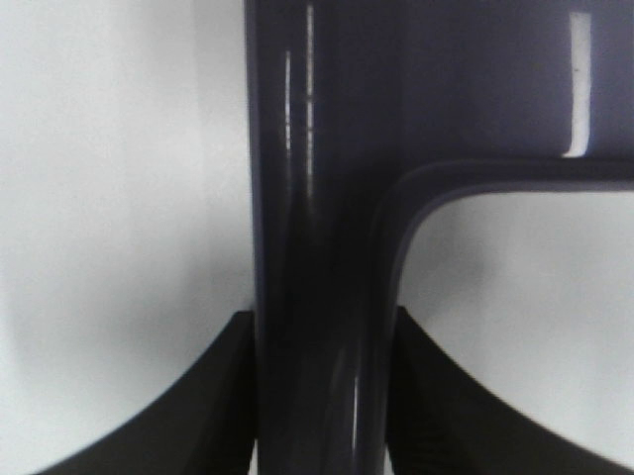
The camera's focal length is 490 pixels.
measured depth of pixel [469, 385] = 0.083 m
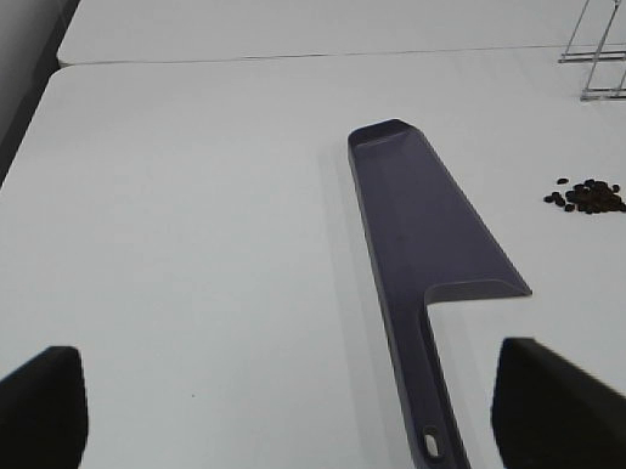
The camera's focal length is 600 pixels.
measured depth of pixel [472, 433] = 0.397 m
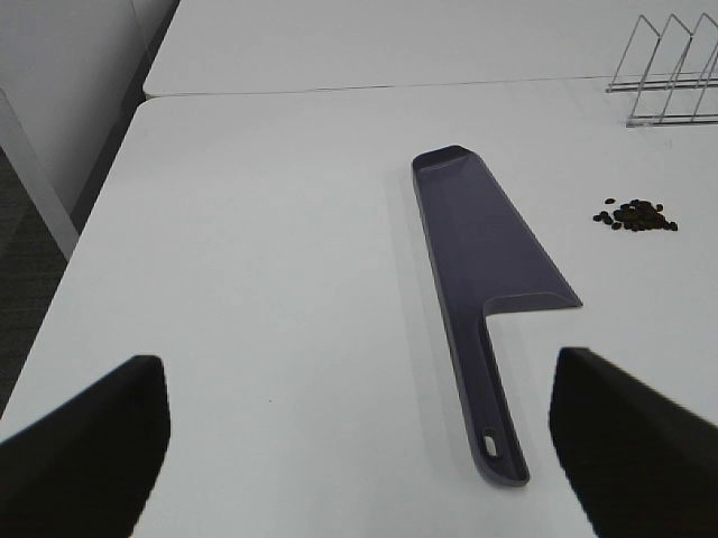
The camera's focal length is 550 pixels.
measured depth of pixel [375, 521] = 0.354 m
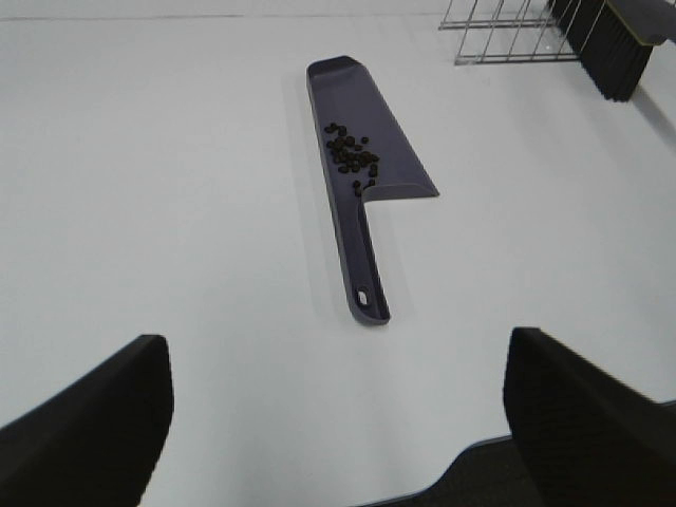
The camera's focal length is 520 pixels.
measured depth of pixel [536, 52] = 0.602 m
